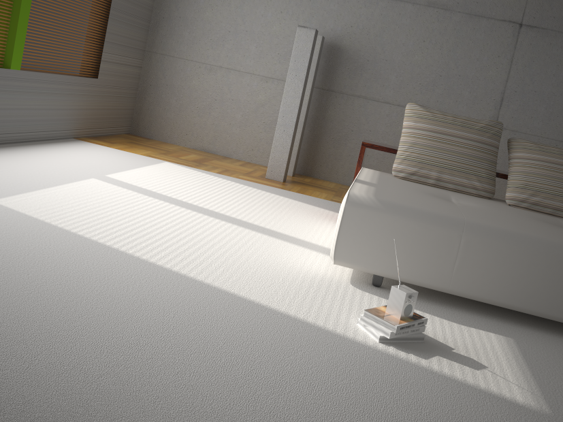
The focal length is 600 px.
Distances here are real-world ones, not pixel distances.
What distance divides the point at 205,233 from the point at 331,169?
3.73m

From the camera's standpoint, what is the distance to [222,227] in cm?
413

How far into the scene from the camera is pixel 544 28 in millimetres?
6668

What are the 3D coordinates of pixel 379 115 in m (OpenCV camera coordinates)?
(1.19, -1.16, 7.18)

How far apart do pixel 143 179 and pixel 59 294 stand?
2.71 m

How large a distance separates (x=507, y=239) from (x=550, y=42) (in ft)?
14.5

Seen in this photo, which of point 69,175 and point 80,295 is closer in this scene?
point 80,295

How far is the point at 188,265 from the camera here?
127 inches

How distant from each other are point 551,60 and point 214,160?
408 centimetres

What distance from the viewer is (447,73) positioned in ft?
22.8

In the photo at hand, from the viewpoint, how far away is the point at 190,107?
761 cm

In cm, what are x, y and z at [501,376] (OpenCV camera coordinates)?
(96, 71, 265)

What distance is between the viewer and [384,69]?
708cm

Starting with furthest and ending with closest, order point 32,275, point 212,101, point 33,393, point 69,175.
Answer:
point 212,101
point 69,175
point 32,275
point 33,393

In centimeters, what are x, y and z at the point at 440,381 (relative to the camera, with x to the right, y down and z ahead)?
(64, 68, 247)

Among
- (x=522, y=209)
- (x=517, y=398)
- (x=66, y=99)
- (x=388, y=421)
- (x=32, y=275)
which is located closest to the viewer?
(x=388, y=421)

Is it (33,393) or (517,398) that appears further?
(517,398)

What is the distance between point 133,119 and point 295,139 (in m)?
2.21

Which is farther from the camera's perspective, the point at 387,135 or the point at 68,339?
the point at 387,135

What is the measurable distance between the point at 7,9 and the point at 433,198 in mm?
3877

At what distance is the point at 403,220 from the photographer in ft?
11.0

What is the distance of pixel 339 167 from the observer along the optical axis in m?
7.38

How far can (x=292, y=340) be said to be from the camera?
257cm
